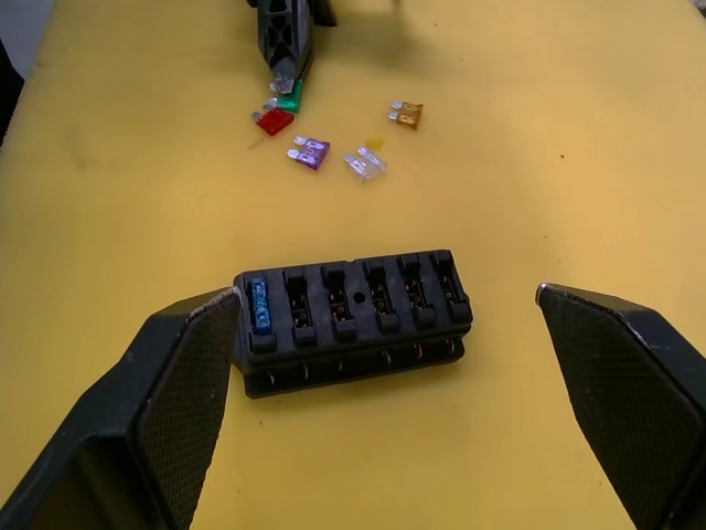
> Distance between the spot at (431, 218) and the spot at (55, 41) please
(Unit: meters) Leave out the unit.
0.232
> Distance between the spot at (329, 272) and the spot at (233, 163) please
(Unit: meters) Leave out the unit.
0.093
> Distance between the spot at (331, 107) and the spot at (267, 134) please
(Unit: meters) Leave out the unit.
0.045
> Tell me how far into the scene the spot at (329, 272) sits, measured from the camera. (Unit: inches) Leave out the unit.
6.6
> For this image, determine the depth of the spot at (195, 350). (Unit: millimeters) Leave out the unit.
75
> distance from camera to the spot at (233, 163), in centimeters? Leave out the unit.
22.3
